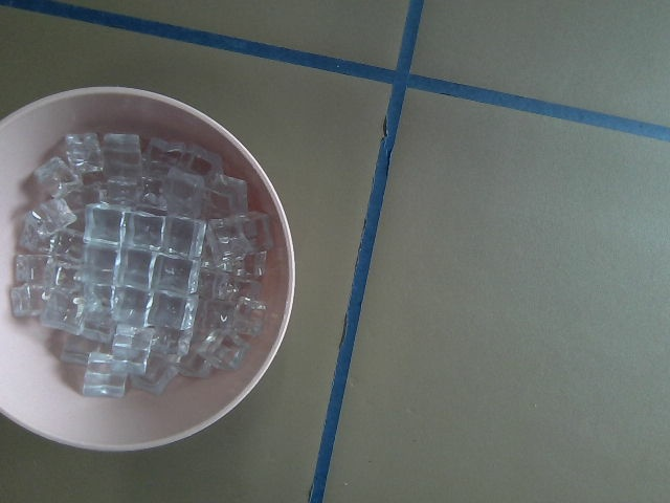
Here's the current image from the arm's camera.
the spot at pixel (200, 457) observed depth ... 0.370 metres
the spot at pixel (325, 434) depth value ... 0.371 metres
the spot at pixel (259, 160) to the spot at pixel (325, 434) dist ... 0.213 metres
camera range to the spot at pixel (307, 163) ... 0.360 metres
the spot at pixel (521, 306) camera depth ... 0.369 metres
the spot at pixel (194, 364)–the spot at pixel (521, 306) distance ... 0.242 metres
